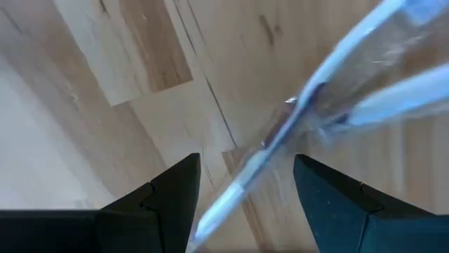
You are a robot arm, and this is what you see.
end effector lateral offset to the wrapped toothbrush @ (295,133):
Right: 1.1 inches.
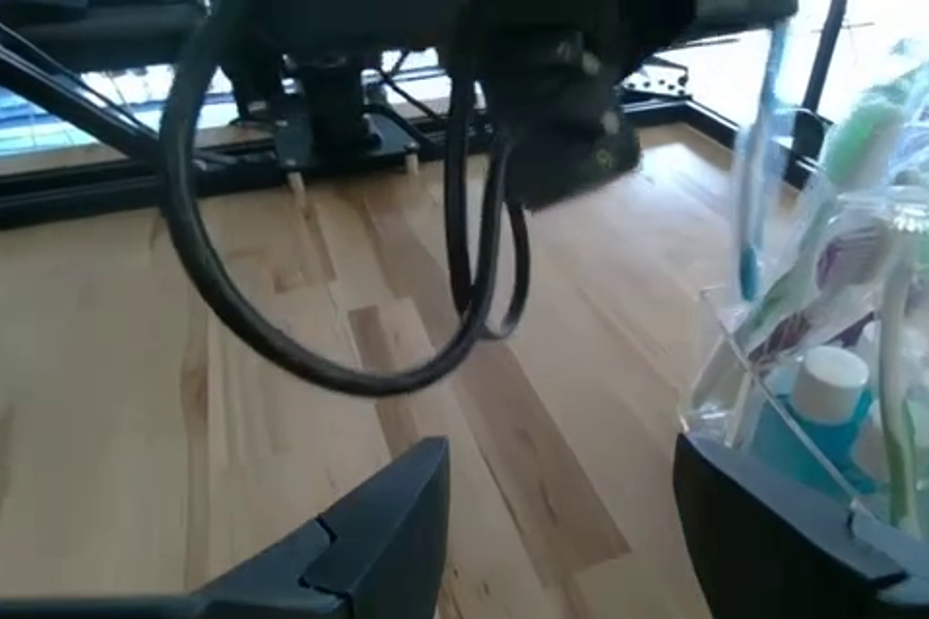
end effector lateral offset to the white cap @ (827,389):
Right: 4.0 inches.
